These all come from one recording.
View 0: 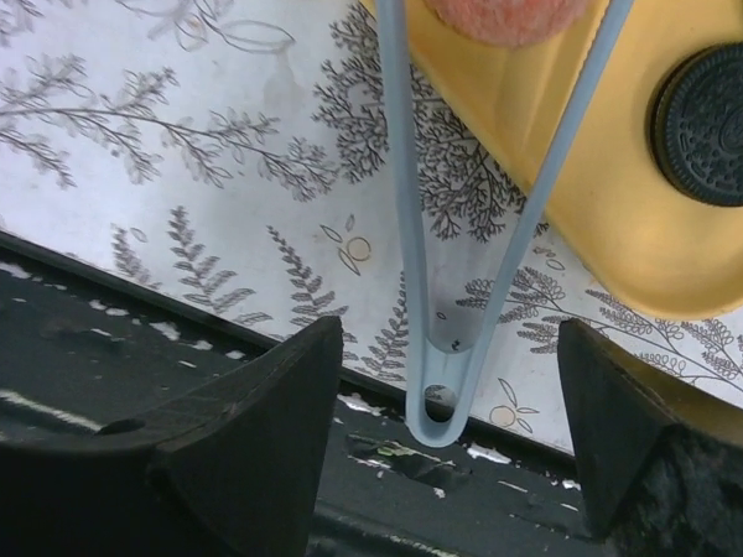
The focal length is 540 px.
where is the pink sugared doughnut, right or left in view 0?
right
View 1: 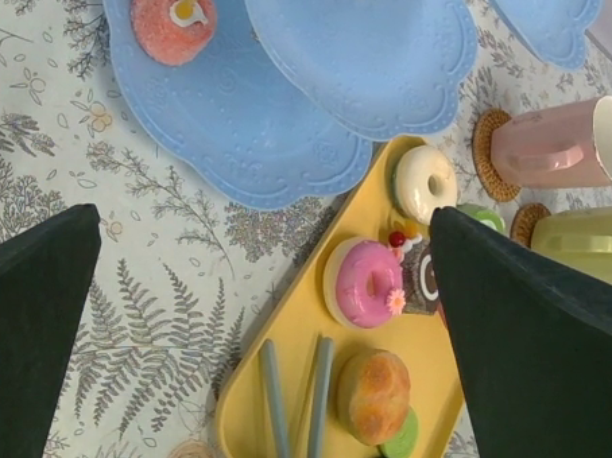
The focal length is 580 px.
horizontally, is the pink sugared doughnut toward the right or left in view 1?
left
